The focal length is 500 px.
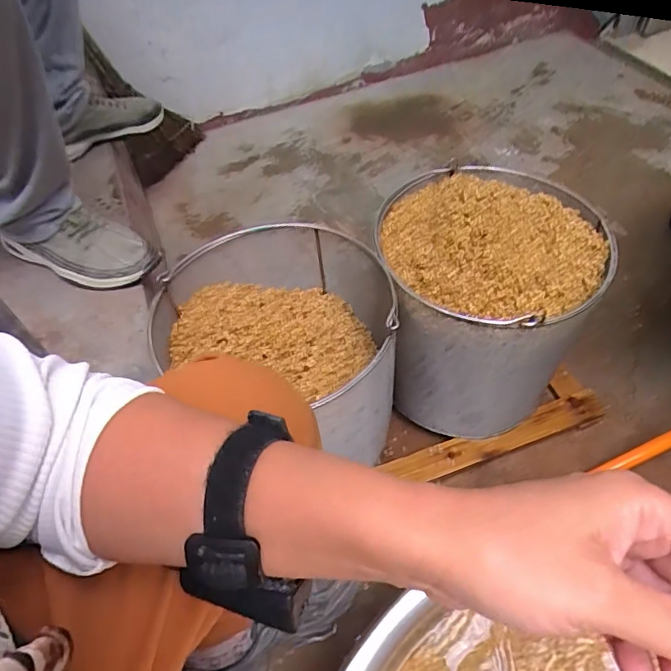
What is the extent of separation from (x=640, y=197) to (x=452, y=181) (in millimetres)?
696

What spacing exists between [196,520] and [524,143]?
1.291 m

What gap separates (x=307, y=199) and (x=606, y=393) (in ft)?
2.497

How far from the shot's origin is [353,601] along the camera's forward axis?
0.691 meters

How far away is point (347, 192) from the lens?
1168mm

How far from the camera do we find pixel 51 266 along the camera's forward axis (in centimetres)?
76.6

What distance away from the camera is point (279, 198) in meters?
1.170

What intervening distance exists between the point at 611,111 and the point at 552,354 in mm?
1052

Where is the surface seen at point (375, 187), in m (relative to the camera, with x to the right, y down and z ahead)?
(0.097, -0.358, 1.206)

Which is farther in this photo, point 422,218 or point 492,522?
point 422,218

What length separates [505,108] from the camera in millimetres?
1361

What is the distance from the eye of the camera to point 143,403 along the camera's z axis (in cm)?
26.6

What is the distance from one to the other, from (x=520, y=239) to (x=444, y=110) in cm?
89.1

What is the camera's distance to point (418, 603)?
517 millimetres

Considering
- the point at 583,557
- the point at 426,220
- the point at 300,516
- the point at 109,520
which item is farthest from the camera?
the point at 426,220

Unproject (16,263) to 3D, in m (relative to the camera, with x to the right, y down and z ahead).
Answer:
(-0.512, -0.115, 0.798)

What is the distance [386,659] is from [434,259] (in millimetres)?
446

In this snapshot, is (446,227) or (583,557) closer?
(583,557)

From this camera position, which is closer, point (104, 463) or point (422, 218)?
point (104, 463)

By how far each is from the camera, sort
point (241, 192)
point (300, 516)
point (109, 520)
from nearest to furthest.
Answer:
point (300, 516)
point (109, 520)
point (241, 192)

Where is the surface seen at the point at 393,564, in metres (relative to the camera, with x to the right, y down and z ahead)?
(0.023, 0.090, 0.196)

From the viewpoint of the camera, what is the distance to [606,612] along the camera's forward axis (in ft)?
0.541

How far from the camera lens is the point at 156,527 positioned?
235 millimetres
